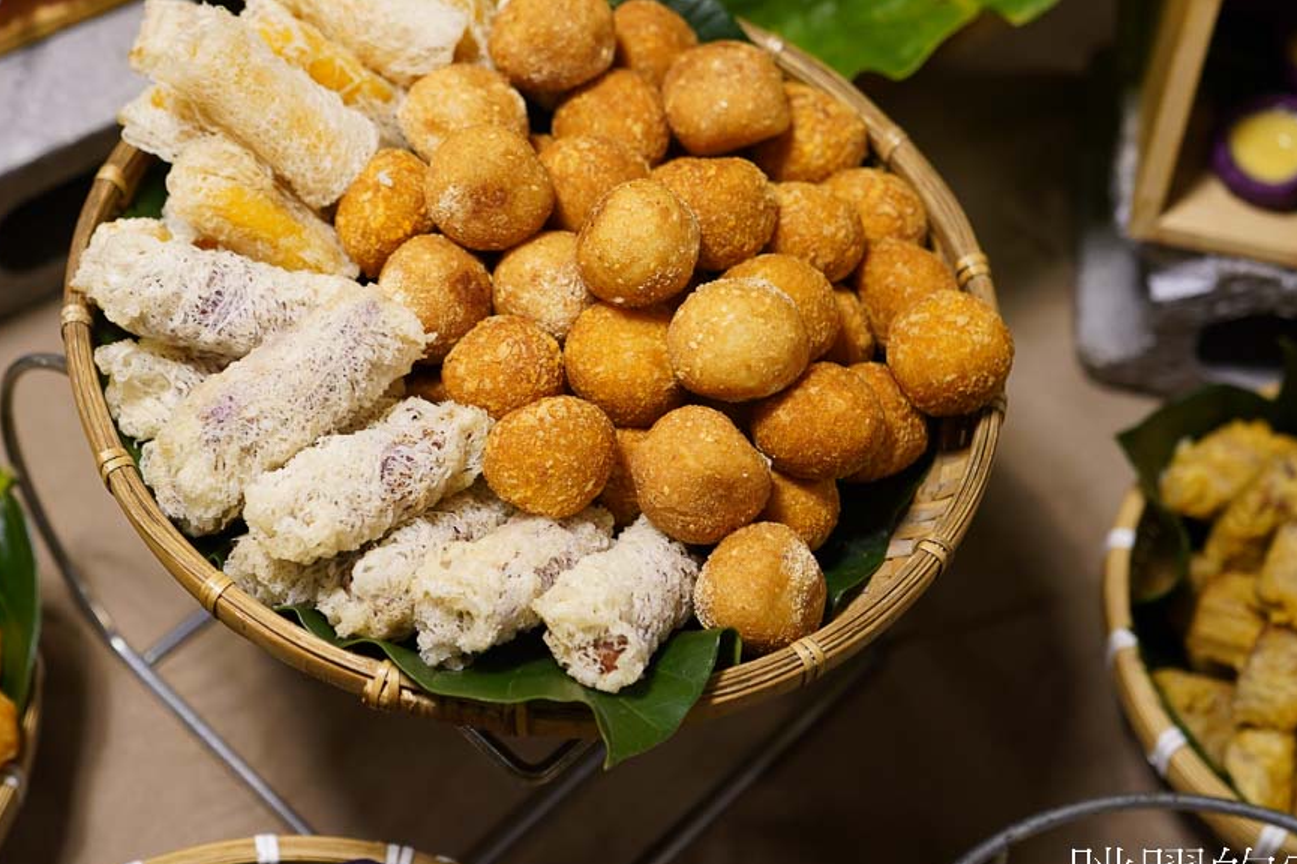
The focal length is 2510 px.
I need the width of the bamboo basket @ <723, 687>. 0.261 meters
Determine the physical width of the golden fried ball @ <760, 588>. 0.038 meters
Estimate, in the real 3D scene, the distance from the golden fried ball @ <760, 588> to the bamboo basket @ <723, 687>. 0.031 meters
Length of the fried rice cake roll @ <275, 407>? 0.092 meters
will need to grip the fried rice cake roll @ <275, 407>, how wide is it 0.031 meters
